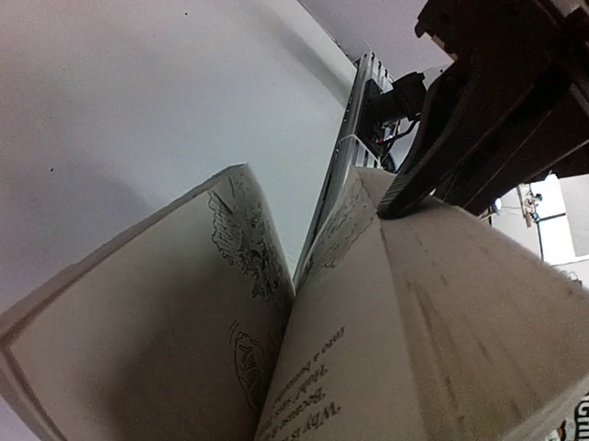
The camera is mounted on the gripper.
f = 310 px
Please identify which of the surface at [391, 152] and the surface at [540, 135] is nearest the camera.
the surface at [540, 135]
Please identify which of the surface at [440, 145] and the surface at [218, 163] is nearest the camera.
the surface at [440, 145]
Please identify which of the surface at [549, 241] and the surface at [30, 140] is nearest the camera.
the surface at [30, 140]
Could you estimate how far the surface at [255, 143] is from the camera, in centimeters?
38.6cm
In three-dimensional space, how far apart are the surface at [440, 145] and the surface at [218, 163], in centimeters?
28.6cm
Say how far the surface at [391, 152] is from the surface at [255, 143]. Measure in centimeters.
34.9cm
